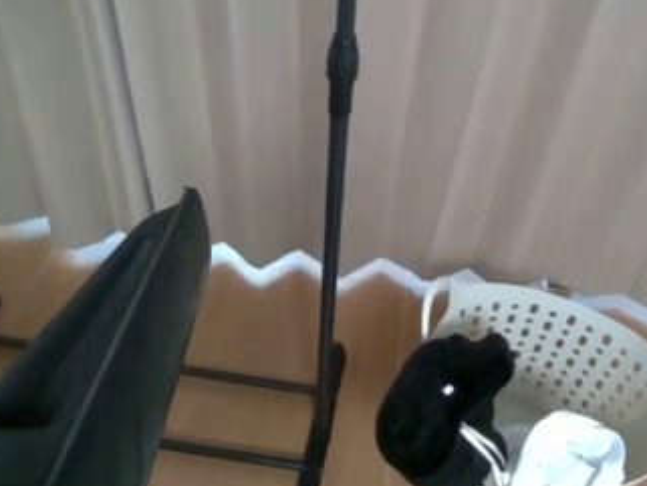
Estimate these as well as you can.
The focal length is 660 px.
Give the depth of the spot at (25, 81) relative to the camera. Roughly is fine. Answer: about 128 centimetres
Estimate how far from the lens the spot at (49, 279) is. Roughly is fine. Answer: about 156 centimetres
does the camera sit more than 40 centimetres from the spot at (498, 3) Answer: yes
